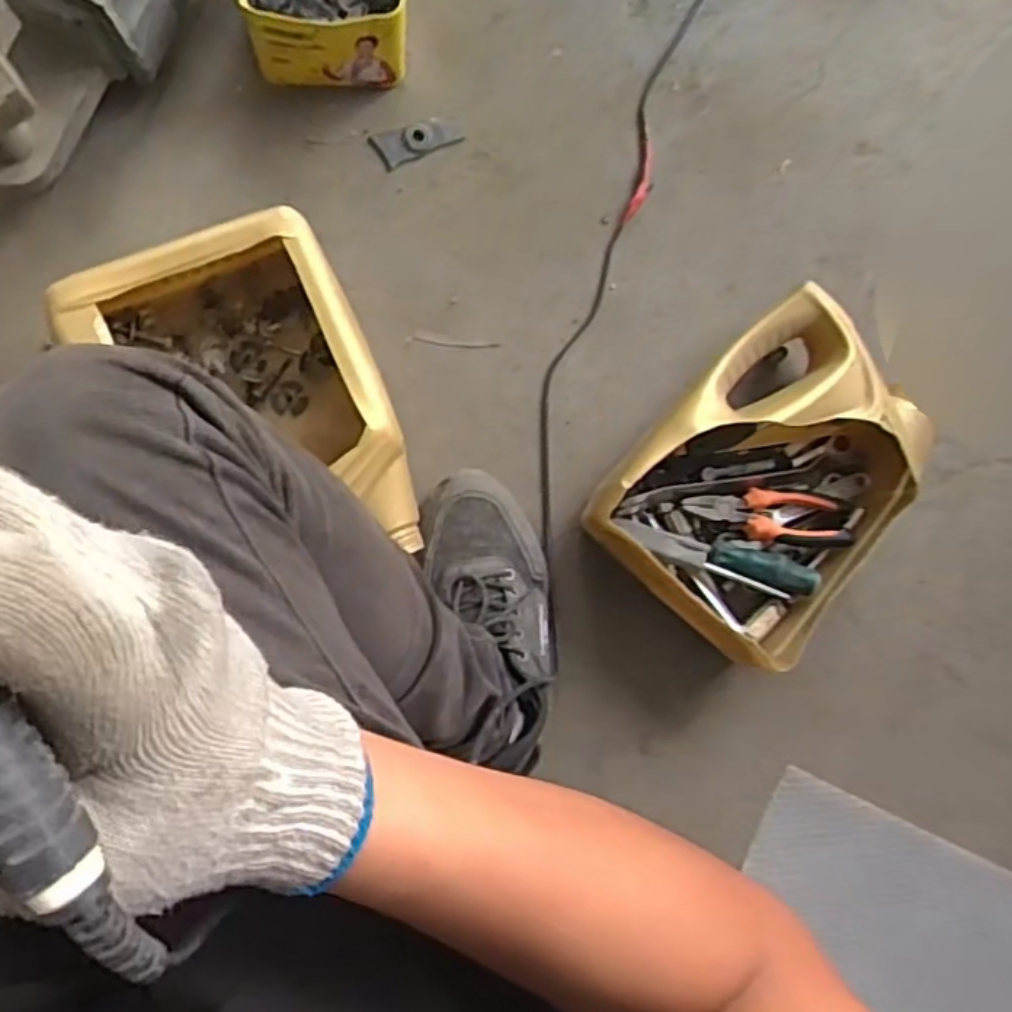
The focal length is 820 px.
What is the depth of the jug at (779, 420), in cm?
71.1
